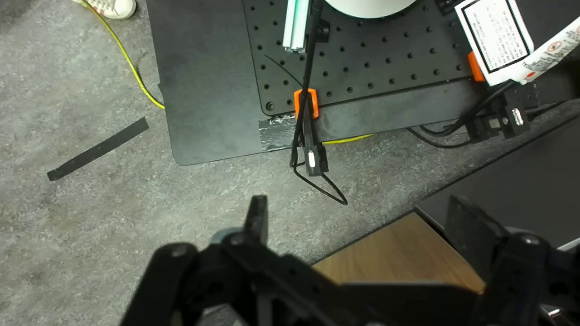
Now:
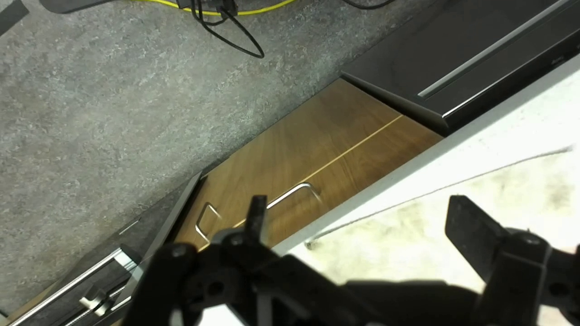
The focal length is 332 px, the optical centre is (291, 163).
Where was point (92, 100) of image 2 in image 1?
[178, 203]
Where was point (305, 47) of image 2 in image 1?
[379, 177]
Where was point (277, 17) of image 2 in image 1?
[354, 148]
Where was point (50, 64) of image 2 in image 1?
[152, 169]
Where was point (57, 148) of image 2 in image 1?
[138, 242]
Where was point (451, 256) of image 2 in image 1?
out of view
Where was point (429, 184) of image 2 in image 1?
out of view
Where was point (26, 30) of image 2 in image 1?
[143, 141]
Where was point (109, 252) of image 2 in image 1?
out of view
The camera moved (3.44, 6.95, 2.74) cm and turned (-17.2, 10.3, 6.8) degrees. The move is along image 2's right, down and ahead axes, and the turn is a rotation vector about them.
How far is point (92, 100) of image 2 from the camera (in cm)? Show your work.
Same point in image 1: (178, 203)
Lens distortion: small
With the camera's turn undone = (178, 203) rotated by (17.2, -10.3, -6.8) degrees = (106, 120)
Disparity in y = 120 - 100 = 20 px
Pixels from centre = 120 - 163 = -43 px
Depth = (focal length * move down - pixels from centre * move ahead) / disparity = (332 * 6.95 - (-43) * 2.74) / 20 = (2307.4 - (-117.82)) / 20 = 2425.22 / 20 = 121.3 cm
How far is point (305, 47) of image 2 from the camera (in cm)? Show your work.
Same point in image 1: (379, 177)
Lens distortion: small
With the camera's turn undone = (379, 177) rotated by (17.2, -10.3, -6.8) degrees = (314, 69)
Disparity in y = 69 - 47 = 22 px
Pixels from centre = 69 - 163 = -94 px
Depth = (focal length * move down - pixels from centre * move ahead) / disparity = (332 * 6.95 - (-94) * 2.74) / 22 = (2307.4 - (-257.56)) / 22 = 2564.96 / 22 = 116.6 cm
